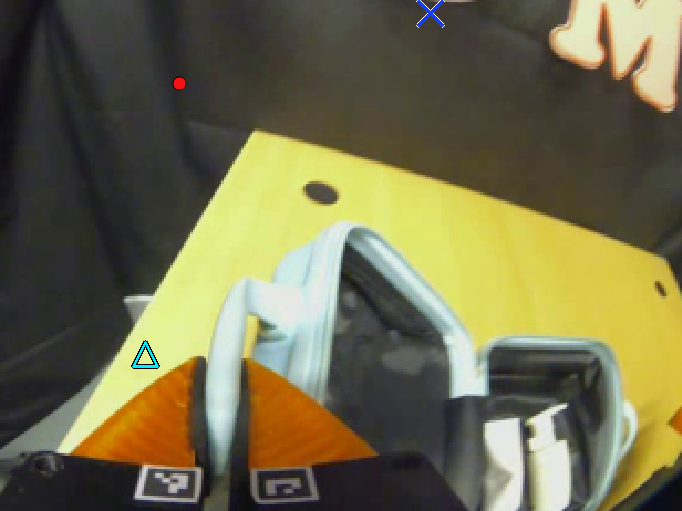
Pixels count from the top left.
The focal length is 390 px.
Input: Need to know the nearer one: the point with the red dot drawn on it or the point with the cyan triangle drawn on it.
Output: the point with the cyan triangle drawn on it
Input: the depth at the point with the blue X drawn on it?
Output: 0.450 metres
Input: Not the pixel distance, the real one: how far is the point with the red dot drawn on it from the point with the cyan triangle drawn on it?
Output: 0.550 metres
